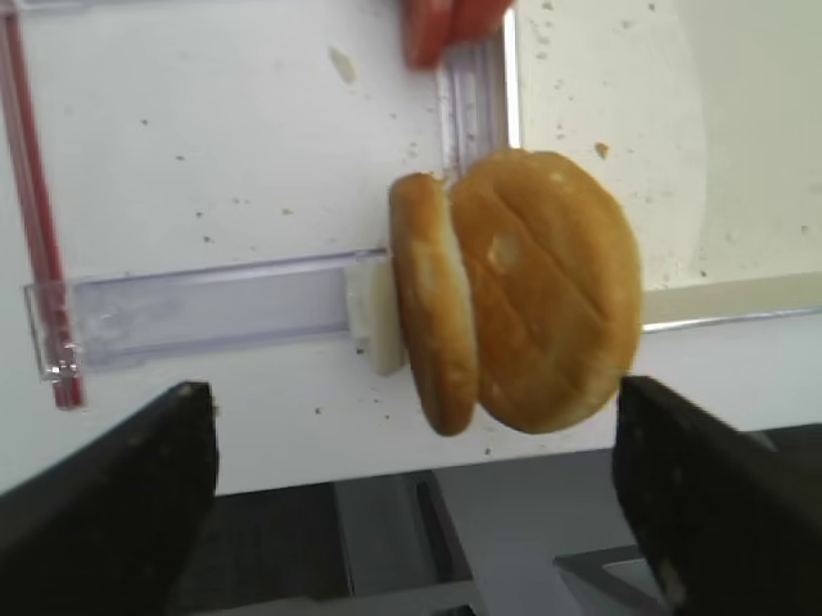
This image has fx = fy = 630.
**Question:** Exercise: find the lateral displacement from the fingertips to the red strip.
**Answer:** left 146 millimeters

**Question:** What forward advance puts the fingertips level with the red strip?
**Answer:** 140 millimeters

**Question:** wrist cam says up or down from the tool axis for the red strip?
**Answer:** up

